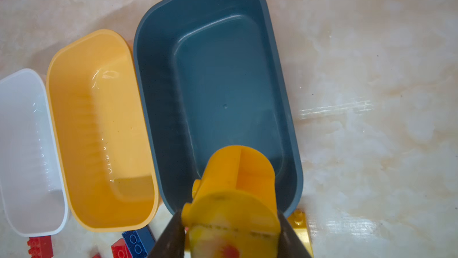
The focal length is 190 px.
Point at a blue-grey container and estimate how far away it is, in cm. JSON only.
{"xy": [213, 95], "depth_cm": 27.1}
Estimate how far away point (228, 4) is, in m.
0.233
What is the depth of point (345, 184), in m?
0.228
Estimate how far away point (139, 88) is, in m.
0.230
